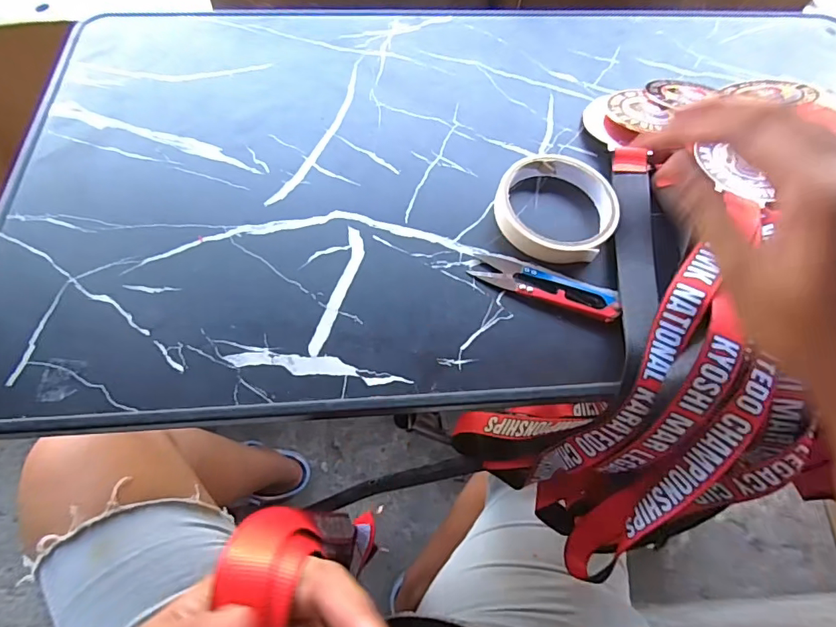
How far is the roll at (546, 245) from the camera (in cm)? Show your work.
Endpoints: (492, 207), (619, 207)
Real size ≈ 9.6 cm
Size in the image = 619 - 492 = 127 px
Focal length ≈ 470 px
Depth = focal length * real size / size in the image = 470 * 9.6 / 127 = 35.5 cm
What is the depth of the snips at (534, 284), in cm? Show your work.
Endpoints: (471, 266), (619, 315)
Real size ≈ 10.9 cm
Size in the image = sqrt((619 - 471)^2 + (315 - 266)^2) = 156 px
Depth = focal length * real size / size in the image = 470 * 10.9 / 156 = 32.8 cm
